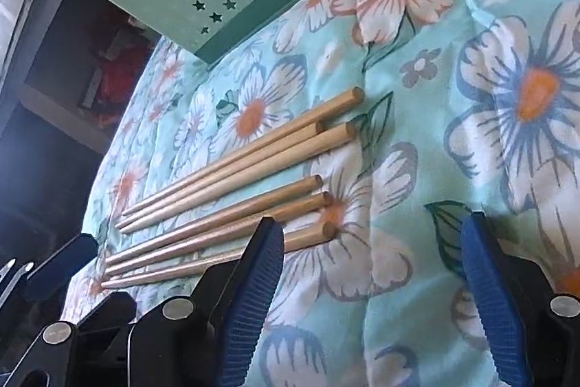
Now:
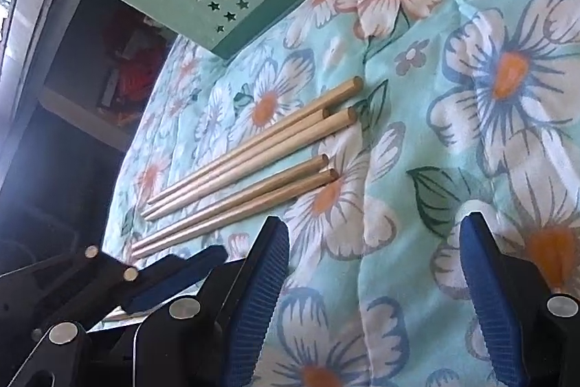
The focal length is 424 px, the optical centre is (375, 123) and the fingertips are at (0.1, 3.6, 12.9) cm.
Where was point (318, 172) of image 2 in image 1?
[310, 194]
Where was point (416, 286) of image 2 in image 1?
[433, 333]
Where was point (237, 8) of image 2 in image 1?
[223, 8]
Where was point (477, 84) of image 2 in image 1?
[499, 104]
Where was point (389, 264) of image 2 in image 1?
[402, 308]
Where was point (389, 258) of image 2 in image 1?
[402, 301]
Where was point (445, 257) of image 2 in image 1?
[467, 301]
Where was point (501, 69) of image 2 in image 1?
[526, 87]
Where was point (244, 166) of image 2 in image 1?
[228, 182]
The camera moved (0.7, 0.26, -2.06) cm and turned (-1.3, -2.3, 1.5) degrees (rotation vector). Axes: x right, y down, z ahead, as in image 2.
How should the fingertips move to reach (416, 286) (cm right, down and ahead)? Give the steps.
Match in image 1: (433, 333)
Lens distortion: too large to triangulate
Estimated depth ≈ 12.2 cm
Right of the camera ≈ 1.2 cm
Down from the camera ≈ 5.0 cm
Offset = (right, down, depth) − fingertips = (1.2, 5.0, 12.2) − (0.1, 3.6, 12.9) = (1.1, 1.4, -0.7) cm
Between the fingers? maybe
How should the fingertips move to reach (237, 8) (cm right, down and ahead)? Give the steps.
Match in image 1: (223, 8)
Lens distortion: too large to triangulate
Estimated depth ≈ 30.2 cm
Right of the camera ≈ -10.5 cm
Down from the camera ≈ -8.8 cm
Offset = (right, down, depth) − fingertips = (-10.5, -8.8, 30.2) − (0.1, 3.6, 12.9) = (-10.6, -12.4, 17.3) cm
Between the fingers? no
